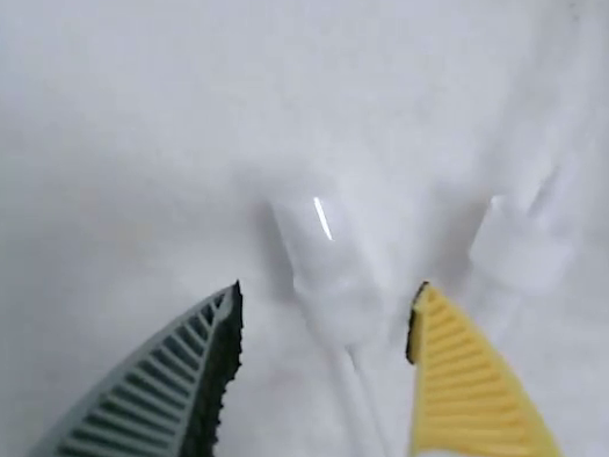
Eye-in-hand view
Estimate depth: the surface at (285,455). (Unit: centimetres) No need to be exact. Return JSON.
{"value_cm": 18}
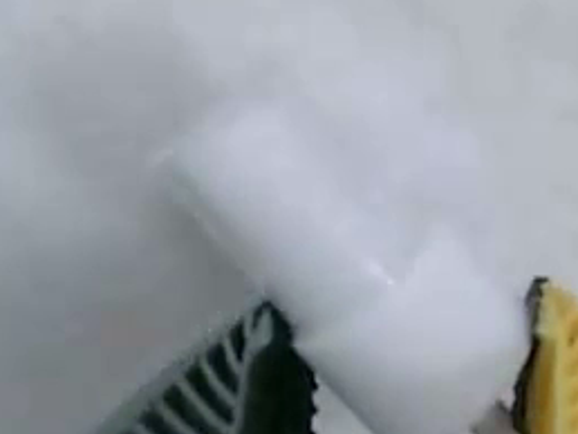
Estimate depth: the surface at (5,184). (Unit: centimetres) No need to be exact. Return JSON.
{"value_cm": 14}
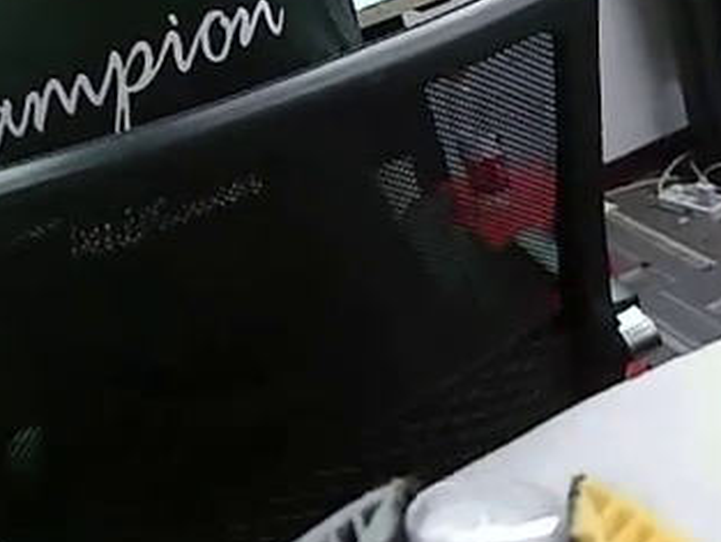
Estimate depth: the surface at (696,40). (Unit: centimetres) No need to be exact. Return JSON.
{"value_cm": 215}
